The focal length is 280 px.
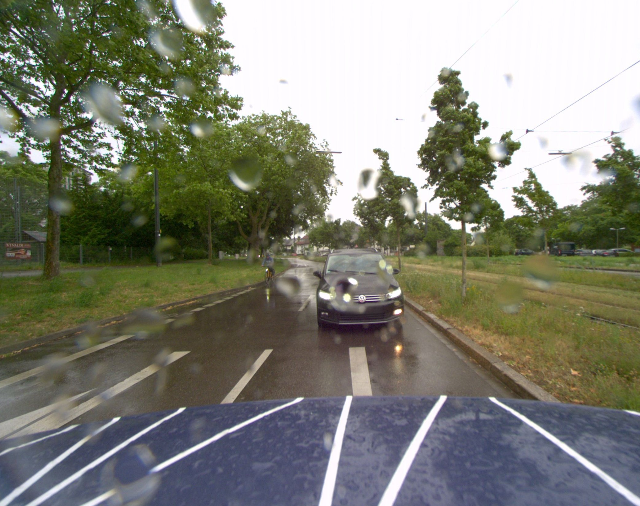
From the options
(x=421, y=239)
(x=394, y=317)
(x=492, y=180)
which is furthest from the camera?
(x=421, y=239)

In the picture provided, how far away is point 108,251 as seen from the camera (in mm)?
23485

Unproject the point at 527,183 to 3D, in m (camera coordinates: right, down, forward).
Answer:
(13.28, -4.45, 16.41)

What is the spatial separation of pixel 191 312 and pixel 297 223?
3216cm

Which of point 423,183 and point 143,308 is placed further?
point 143,308

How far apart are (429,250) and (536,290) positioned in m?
47.6

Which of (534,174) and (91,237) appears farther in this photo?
(91,237)

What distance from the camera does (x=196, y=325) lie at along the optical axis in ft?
23.8

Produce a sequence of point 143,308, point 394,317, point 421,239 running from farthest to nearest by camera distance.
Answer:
1. point 421,239
2. point 143,308
3. point 394,317

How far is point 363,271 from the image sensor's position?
23.3 feet

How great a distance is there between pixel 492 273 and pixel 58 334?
2007cm

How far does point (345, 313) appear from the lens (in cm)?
500

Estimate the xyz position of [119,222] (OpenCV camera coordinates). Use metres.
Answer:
(-15.50, -2.36, 23.89)

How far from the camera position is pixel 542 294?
9054mm

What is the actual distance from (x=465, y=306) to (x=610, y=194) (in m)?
10.3

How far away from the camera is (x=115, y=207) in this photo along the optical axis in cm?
2432

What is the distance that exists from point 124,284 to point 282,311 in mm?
7743

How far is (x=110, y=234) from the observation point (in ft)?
78.7

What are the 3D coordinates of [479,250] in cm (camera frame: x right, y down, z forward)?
(2411, -36, 3936)

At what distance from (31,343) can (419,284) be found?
9.18 m

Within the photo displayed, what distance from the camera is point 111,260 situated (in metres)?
23.6

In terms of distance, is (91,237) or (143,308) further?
(91,237)

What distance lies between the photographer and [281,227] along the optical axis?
36.9 meters
